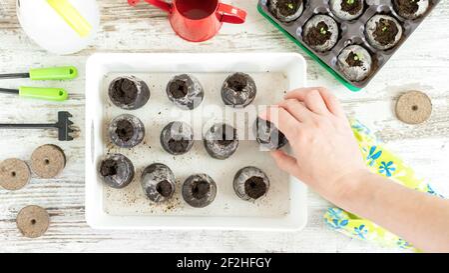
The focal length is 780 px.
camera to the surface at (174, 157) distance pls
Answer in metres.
1.002 m
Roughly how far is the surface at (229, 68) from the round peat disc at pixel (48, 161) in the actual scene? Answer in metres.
0.262 m
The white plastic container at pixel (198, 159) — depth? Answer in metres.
1.003 m
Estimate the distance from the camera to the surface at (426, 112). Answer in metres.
1.020 m
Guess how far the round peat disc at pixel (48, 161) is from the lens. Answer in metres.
1.005 m
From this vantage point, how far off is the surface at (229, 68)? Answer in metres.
1.003 m
